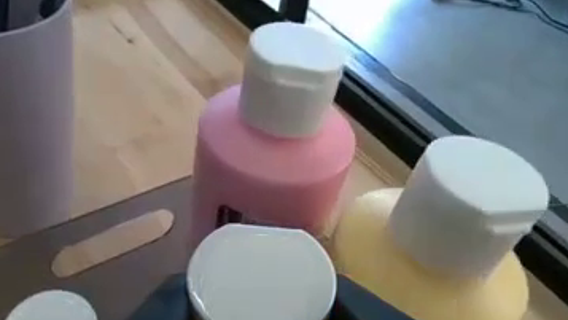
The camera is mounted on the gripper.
The distance between the camera and the pink bottle at (274,153) comes out to 147 millimeters.
The scene depth at the yellow-orange bottle at (454,249) is 108 millimeters.
The distance of the yellow-orange bottle at (454,249) from point (400,210) is about 15 millimeters.
From the camera's viewpoint, the closer of point (58,93) and point (562,62) is point (58,93).
From where the picture was taken, point (400,210) is about 119 millimeters away.
The distance between the camera and point (0,54) comes out to 194 millimeters.
Point (279,298) is at a depth of 88 millimeters.
